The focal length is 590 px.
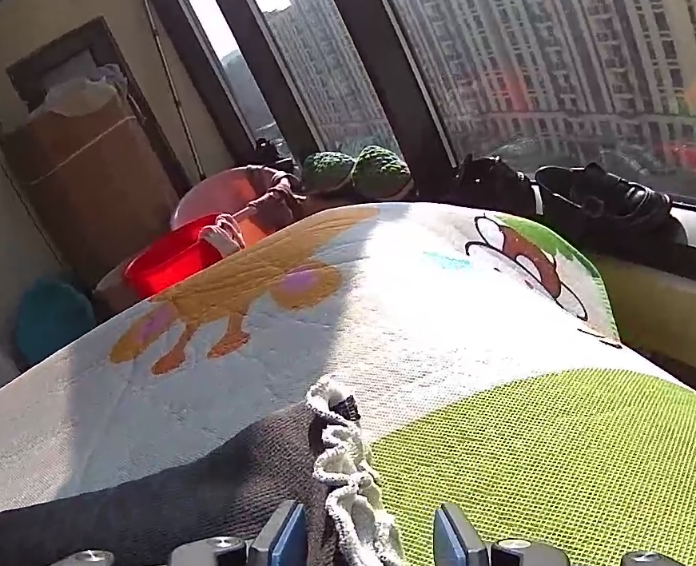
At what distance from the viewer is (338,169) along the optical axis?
5.499 feet

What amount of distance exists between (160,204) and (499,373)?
6.940ft

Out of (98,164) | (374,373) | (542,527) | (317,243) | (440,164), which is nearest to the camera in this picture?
(542,527)

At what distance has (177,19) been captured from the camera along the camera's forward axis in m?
2.243

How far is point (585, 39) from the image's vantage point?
86.8cm

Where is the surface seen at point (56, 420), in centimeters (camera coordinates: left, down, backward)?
(20.7, 9.1, -37.7)

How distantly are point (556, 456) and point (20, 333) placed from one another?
2344 millimetres

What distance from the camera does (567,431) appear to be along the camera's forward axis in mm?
187

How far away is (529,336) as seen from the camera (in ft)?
0.830

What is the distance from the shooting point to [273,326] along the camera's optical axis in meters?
0.347

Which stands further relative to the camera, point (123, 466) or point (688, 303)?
point (688, 303)

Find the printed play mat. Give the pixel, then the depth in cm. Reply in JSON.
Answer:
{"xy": [444, 328], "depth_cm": 27.5}

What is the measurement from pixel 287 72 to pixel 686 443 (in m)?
1.797

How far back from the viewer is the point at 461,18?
1.068 m

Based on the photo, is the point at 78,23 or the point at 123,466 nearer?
the point at 123,466

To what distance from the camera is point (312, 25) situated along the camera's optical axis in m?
1.516

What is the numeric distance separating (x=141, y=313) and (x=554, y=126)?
849 mm

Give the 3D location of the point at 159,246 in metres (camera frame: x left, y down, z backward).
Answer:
(0.558, -0.118, -1.715)
